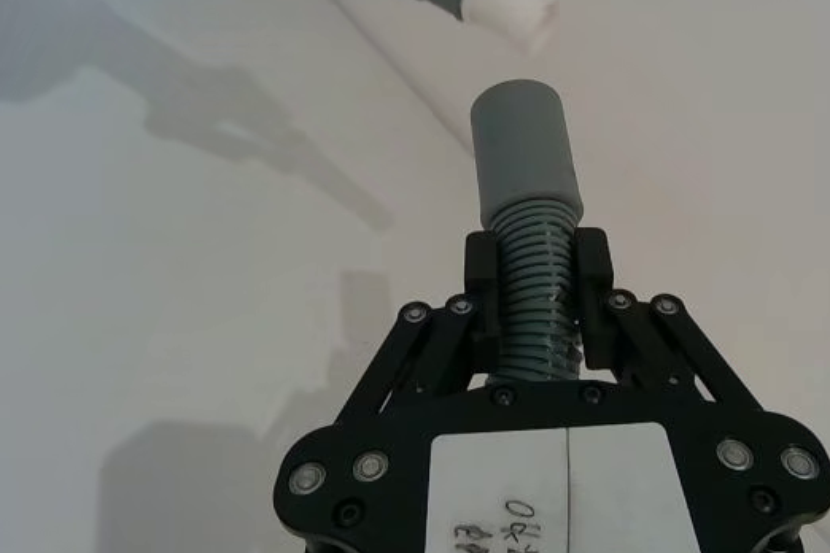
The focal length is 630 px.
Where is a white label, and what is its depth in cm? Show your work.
Position in the image: (566, 504)
Opposite edges: (430, 496), (682, 496)
Size in the image = 682 - 430 = 252 px
Real size ≈ 4.0 cm
Distance from the camera = focal length · real size / size in the image = 630 · 4.0 / 252 = 10.0 cm
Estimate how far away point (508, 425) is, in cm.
11.0
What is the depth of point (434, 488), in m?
0.100
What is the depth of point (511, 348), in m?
0.160
